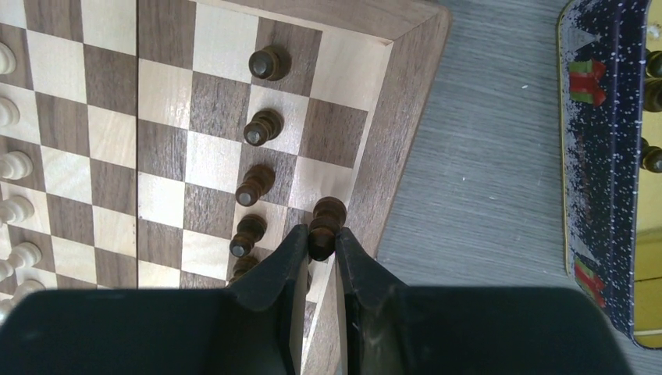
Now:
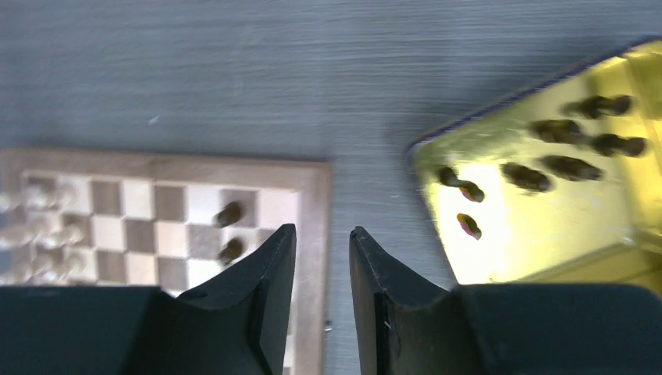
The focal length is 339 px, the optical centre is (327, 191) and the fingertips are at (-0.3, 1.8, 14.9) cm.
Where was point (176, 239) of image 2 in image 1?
[168, 96]
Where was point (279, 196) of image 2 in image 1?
[358, 47]
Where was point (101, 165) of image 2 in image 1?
out of view
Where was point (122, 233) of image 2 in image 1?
[80, 72]
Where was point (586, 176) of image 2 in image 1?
out of view
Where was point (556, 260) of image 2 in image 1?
out of view
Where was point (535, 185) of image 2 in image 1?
out of view
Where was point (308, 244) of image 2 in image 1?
[388, 136]
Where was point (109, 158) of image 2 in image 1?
out of view
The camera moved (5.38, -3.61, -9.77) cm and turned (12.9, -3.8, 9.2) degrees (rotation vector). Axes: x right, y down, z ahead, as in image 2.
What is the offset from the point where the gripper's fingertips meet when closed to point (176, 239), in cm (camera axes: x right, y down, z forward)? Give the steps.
Match in image 1: (168, 96)
Lens distortion: small
With the camera's turn undone = (168, 96) rotated by (-12.9, 3.8, -9.2) degrees = (192, 199)
Shift in y = 199 - 239 = -40 px
Pixels from centre = 199 - 191 = 8 px
Depth = (focal length * move down - pixels from centre * move ahead) / shift = (339 * (-3.61) - 8 * (-9.77)) / (-40) = (-1223.79 - (-78.16)) / (-40) = -1145.63 / (-40) = 28.6 cm
Right of the camera = (x - centre x) * depth / focal length = (176 - 327) * 28.6 / 339 = -12.7 cm
Down from the camera = (y - centre y) * depth / focal length = (239 - 191) * 28.6 / 339 = 4.0 cm
Offset = (right, down, depth) - fingertips = (-12.7, 4.0, 28.6) - (-0.3, 1.8, 14.9) = (-12.4, 2.2, 13.7) cm
Between the fingers? no
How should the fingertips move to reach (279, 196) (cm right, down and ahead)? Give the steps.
Match in image 1: (358, 47)
Lens distortion: small
With the camera's turn undone = (358, 47) rotated by (-12.9, 3.8, -9.2) degrees = (362, 125)
Shift in x = 362 - 279 = 83 px
Pixels from centre = 362 - 327 = 35 px
Depth = (focal length * move right - pixels from centre * move ahead) / shift = (339 * 5.38 - 35 * (-9.77)) / 83 = (1823.82 - (-341.95)) / 83 = 2165.77 / 83 = 26.1 cm
Right of the camera = (x - centre x) * depth / focal length = (279 - 327) * 26.1 / 339 = -3.7 cm
Down from the camera = (y - centre y) * depth / focal length = (196 - 191) * 26.1 / 339 = 0.4 cm
Offset = (right, down, depth) - fingertips = (-3.7, 0.4, 26.1) - (-0.3, 1.8, 14.9) = (-3.4, -1.4, 11.2) cm
Between the fingers? no
